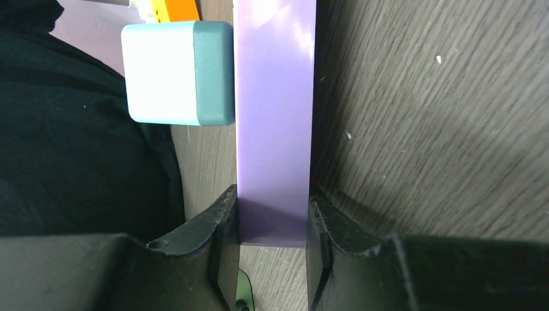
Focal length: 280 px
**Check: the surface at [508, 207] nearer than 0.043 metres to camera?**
no

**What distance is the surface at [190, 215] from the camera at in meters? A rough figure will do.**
0.42 metres

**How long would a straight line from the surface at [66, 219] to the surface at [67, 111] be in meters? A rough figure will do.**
0.15 metres

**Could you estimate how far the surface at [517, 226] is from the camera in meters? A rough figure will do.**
0.08 metres

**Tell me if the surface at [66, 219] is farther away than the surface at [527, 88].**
yes

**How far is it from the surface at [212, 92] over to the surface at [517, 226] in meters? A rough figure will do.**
0.11 metres

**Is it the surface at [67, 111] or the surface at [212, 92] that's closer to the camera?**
the surface at [212, 92]

